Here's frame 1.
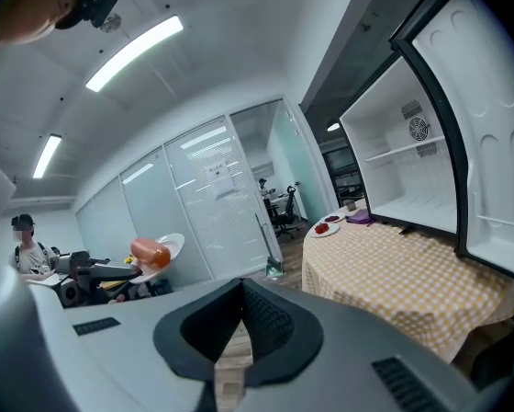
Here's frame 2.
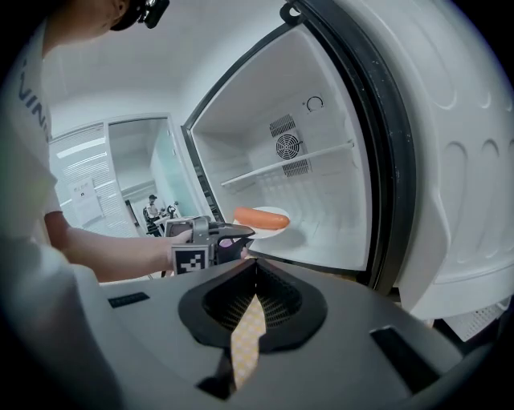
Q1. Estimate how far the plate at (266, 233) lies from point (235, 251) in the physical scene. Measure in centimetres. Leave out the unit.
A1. 8.6

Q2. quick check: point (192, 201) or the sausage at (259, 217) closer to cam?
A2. sausage at (259, 217)

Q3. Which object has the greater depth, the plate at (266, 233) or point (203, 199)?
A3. point (203, 199)

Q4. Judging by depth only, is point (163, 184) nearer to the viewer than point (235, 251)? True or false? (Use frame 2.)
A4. False

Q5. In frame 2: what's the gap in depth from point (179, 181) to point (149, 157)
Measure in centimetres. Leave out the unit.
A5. 65.7

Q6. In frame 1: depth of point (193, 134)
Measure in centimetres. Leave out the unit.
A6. 172.4

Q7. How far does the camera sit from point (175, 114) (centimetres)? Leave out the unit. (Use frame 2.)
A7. 131.5

